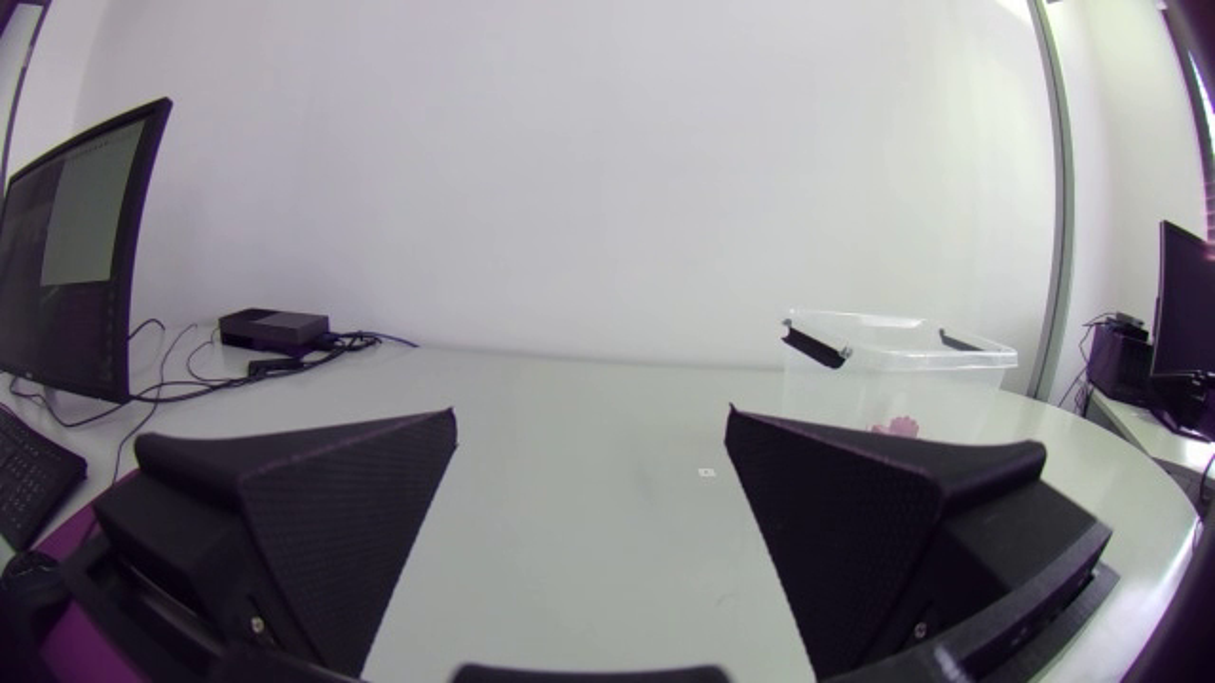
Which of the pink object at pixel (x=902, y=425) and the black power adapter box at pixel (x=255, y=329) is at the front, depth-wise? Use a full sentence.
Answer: Of the two, the pink object at pixel (x=902, y=425) and the black power adapter box at pixel (x=255, y=329), the one nearest the camera is the pink object.
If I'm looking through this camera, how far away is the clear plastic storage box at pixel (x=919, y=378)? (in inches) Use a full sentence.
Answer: The depth at the clear plastic storage box at pixel (x=919, y=378) is 11.6 inches.
